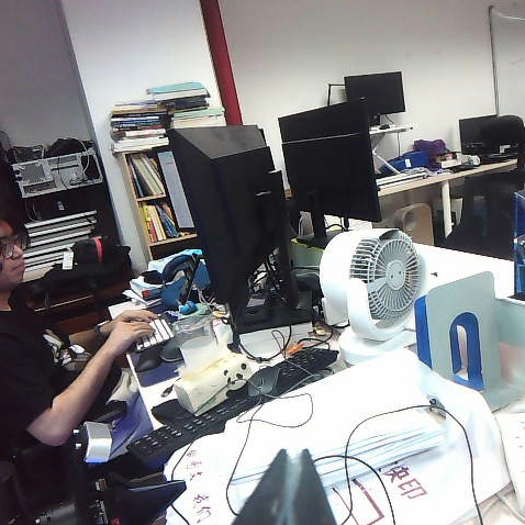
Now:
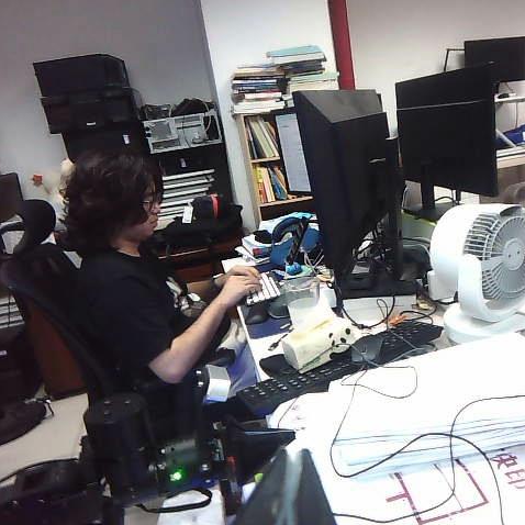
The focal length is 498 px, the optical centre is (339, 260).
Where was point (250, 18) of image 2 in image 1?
[127, 55]
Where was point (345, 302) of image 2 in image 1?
[241, 337]
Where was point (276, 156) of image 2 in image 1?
[163, 193]
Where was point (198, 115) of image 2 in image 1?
[74, 155]
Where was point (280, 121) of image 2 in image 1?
[164, 158]
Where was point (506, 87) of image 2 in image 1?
[387, 119]
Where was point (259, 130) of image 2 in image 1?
[144, 167]
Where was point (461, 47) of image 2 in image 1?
[342, 82]
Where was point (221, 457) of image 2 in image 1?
[105, 520]
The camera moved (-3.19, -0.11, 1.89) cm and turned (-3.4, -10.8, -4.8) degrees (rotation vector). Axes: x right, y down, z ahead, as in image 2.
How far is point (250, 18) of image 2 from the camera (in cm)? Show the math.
Match in image 1: (127, 55)
Lens distortion: small
Without the rotation = (127, 55) rotated by (3.4, 10.8, 4.8) degrees = (245, 19)
Disparity in x = 245 - 250 = -5 px, too small to triangulate
Depth by eye ≈ 300.5 cm
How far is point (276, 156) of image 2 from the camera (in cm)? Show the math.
Match in image 1: (163, 193)
Lens distortion: small
Without the rotation = (163, 193) rotated by (3.4, 10.8, 4.8) degrees = (269, 156)
Disparity in x = 269 - 276 = -7 px, too small to triangulate
Depth by eye ≈ 293.9 cm
